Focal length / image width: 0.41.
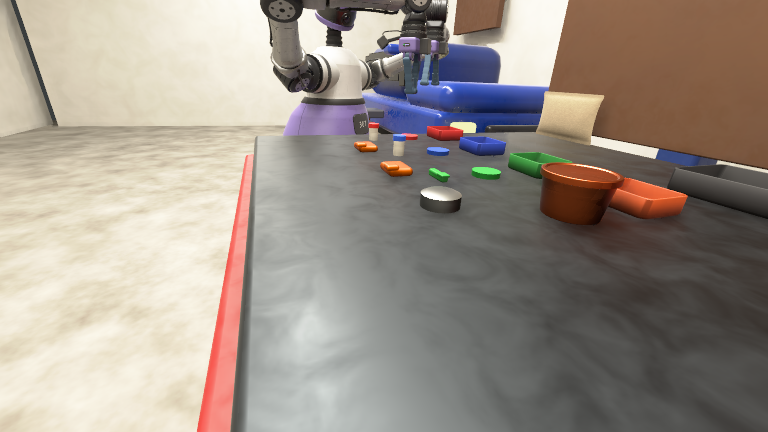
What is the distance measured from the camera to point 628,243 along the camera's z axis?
368mm

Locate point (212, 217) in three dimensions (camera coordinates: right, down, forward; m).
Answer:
(-1.249, 0.011, 2.373)

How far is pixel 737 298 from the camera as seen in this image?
0.278m

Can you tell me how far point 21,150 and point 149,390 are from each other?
15.641 feet

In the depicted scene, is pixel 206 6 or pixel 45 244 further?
pixel 206 6

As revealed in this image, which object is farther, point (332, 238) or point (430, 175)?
point (430, 175)

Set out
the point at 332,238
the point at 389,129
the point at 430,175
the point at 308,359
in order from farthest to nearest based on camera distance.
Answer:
the point at 389,129, the point at 430,175, the point at 332,238, the point at 308,359

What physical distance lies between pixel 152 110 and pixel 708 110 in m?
7.249

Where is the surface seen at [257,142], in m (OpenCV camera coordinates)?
(-0.313, -0.182, 0.806)

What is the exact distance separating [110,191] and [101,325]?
1956 mm

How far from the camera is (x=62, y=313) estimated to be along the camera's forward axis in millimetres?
1401

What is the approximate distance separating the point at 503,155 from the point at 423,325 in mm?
648

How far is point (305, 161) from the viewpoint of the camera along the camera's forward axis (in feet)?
2.133

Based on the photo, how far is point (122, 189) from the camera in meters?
2.831

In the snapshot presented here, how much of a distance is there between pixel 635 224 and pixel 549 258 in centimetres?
18.5

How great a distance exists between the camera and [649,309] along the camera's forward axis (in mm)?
259

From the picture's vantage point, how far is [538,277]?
0.295 metres

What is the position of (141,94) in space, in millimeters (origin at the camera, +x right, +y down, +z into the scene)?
(-4240, -2124, 5696)

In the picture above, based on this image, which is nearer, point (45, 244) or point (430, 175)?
point (430, 175)

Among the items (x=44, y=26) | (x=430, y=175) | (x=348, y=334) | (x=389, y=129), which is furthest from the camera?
(x=44, y=26)

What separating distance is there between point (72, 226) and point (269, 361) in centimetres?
278.7

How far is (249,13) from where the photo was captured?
18.889 feet

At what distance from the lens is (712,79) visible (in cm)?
72.5
